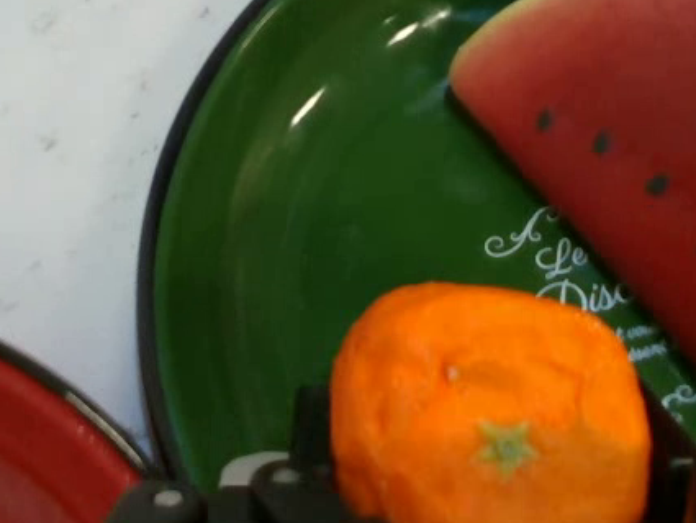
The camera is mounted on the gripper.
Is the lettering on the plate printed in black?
No, the lettering on the plate is white.

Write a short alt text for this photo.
A robot's wrist camera looks down at fruit and a plate with white lettering on a pale speckled surface.

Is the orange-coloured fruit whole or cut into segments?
It looks whole.

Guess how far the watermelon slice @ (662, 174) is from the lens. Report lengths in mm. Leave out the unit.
241

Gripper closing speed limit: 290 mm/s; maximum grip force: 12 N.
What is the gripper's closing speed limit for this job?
290 mm/s

